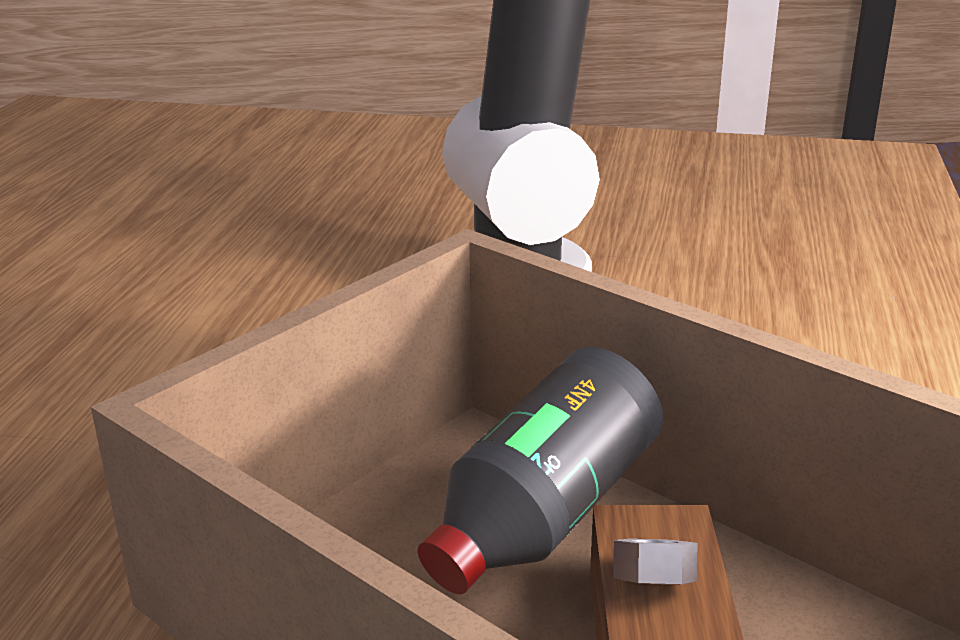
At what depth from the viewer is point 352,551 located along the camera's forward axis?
0.420m

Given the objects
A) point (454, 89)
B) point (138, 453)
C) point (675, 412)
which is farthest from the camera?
point (454, 89)

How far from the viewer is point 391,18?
2.966 meters

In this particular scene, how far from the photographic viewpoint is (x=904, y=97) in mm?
3204

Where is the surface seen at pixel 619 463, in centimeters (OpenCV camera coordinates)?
(6.8, 7.0, 54.7)

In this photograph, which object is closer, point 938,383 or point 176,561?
point 176,561

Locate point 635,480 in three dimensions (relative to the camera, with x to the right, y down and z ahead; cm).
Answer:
(9.0, 9.3, 64.6)

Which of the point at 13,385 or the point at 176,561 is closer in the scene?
the point at 176,561

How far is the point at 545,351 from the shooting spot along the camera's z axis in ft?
2.152

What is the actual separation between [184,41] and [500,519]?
8.842 ft

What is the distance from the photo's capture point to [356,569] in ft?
1.347

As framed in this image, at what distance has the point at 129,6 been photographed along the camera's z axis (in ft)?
9.486

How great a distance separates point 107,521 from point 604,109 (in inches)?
105.13

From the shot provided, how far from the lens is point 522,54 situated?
74.1 centimetres

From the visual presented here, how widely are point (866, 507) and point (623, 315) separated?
0.517ft

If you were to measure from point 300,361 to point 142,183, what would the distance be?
0.569 m

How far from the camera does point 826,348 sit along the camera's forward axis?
787 millimetres

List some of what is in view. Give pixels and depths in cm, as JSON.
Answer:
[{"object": "bottle", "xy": [542, 467], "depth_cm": 51.6}]
